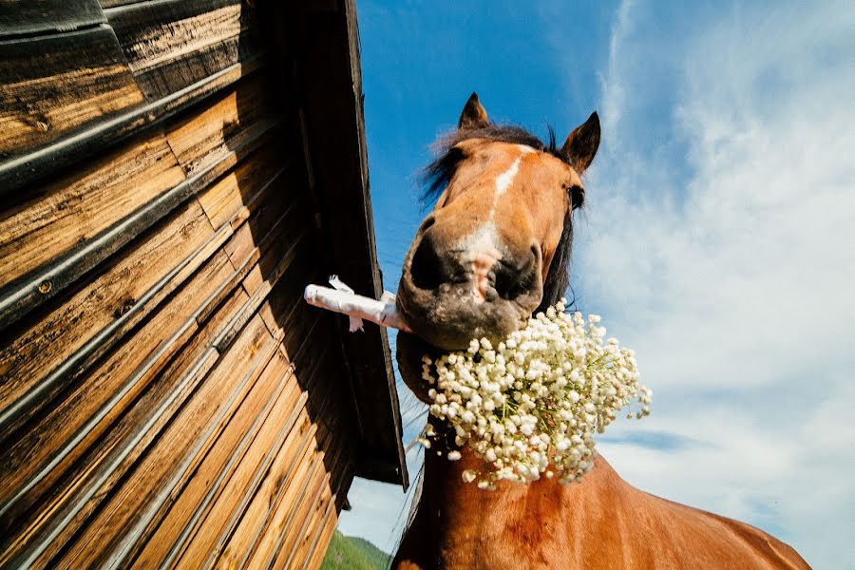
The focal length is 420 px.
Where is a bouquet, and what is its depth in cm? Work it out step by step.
Position in the image: (518, 390)
Endpoints: (307, 299), (643, 416)
Apparent size = √((643 - 307)² + (416 - 299)²) = 356 px
True size ≈ 40.0 cm
Distance from the camera = focal length × true size / apparent size = 420 × 40.0 / 356 = 47.2 cm
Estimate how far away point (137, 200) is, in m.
0.432
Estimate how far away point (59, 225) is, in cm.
36.4
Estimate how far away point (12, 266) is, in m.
0.335
